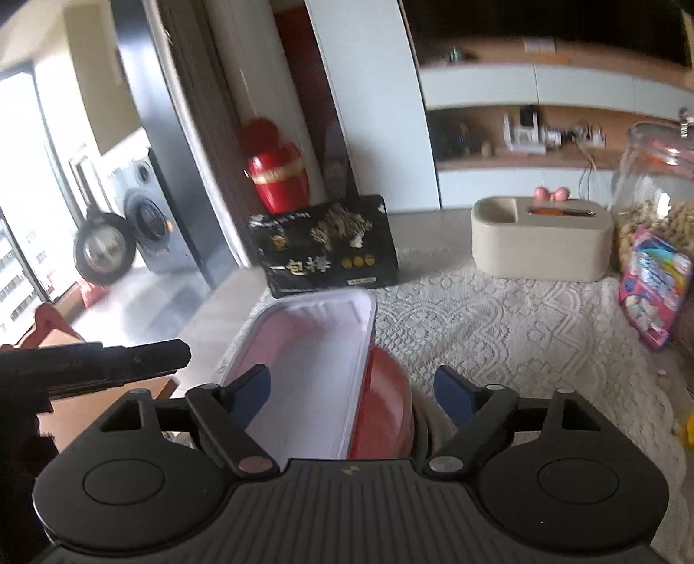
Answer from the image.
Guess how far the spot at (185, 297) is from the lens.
The camera is 1624 millimetres from the spot at (185, 297).
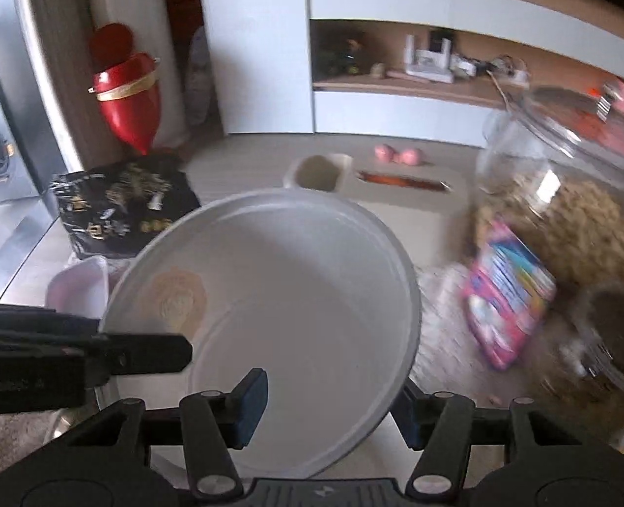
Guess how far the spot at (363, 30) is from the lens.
The camera is 1530 millimetres from the spot at (363, 30).
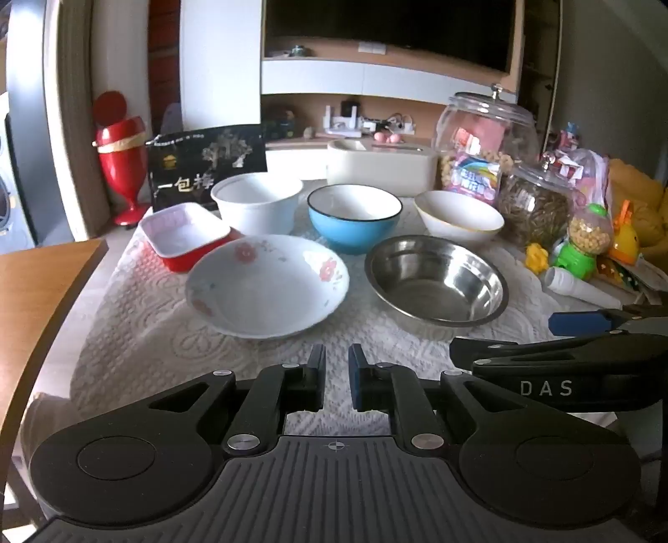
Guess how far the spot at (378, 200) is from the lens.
The camera is 495 millimetres from the spot at (378, 200).
